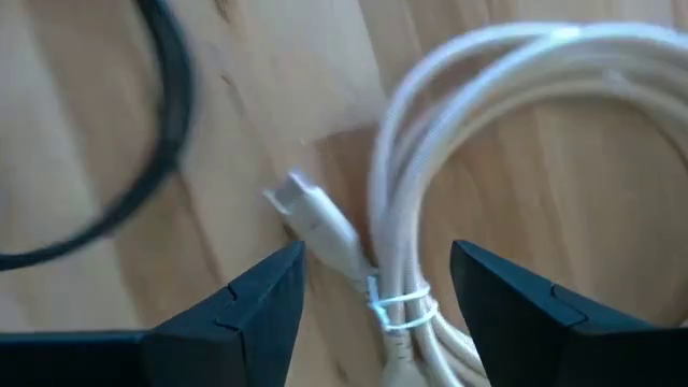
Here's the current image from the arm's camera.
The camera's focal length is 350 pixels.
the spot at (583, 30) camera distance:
0.12 m
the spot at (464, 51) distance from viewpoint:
0.12 m
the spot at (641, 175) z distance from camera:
0.13 m
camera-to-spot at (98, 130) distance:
0.15 m
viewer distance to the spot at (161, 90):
0.14 m
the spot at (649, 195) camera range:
0.13 m
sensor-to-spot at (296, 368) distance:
0.15 m
